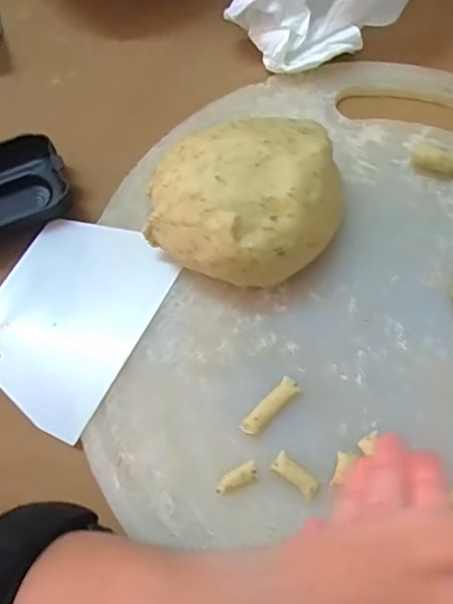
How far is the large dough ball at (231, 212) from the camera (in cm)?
28.4
